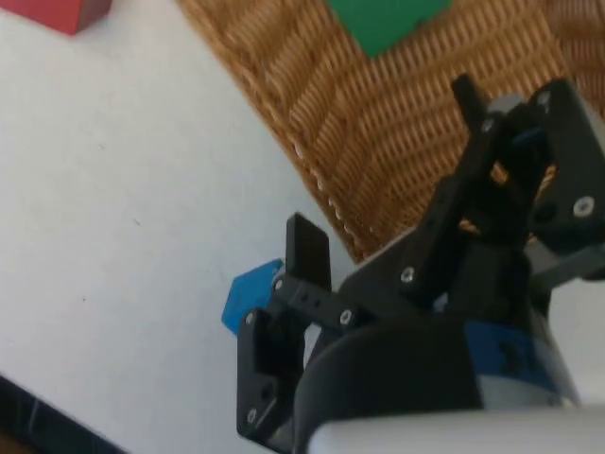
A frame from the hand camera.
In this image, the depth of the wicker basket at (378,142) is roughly 381 millimetres.
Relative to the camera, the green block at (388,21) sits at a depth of 278 millimetres.
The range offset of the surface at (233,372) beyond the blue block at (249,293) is 114 millimetres.
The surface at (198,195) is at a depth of 441 millimetres.
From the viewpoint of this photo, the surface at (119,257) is 491 millimetres away.
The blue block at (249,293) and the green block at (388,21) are 247 millimetres apart.
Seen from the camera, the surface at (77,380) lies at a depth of 607 millimetres.
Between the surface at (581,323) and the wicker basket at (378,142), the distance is 240 millimetres.
